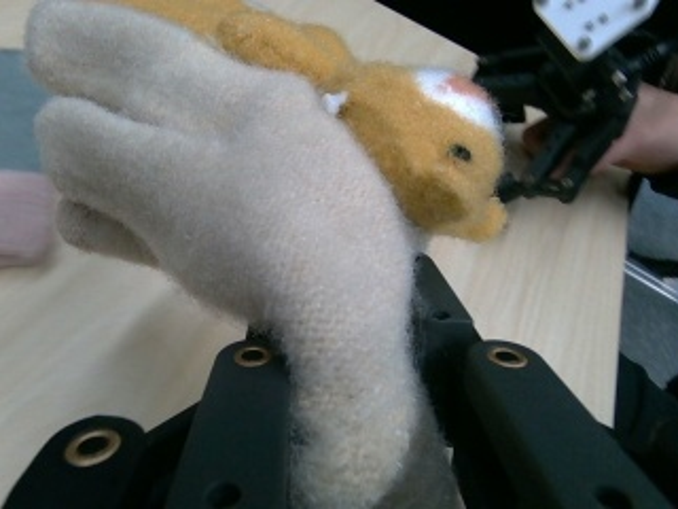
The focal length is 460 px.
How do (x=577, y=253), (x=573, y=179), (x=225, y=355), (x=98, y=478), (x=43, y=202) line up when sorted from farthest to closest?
(x=577, y=253) > (x=573, y=179) > (x=43, y=202) > (x=225, y=355) > (x=98, y=478)

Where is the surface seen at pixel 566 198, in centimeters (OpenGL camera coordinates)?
(14.2, 3.5, -29.6)

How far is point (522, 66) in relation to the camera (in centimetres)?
33.2

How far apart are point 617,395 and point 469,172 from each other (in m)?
0.365

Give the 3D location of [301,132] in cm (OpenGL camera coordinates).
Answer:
(-0.7, 2.2, -8.3)

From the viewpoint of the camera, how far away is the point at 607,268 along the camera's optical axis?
0.348 metres

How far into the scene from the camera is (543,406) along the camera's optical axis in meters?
0.062

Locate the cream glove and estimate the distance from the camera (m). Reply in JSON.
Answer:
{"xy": [287, 244], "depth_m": 0.076}

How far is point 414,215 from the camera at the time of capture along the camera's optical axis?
94mm

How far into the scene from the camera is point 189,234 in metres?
0.081

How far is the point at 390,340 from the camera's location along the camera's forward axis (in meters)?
0.080

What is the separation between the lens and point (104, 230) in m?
0.105

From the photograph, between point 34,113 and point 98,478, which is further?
point 34,113

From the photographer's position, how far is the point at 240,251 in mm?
78

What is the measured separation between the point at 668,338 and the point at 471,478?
1.407m

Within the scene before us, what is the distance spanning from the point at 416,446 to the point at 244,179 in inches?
2.12

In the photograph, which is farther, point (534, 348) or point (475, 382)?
point (534, 348)

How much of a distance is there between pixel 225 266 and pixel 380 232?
2.8 centimetres
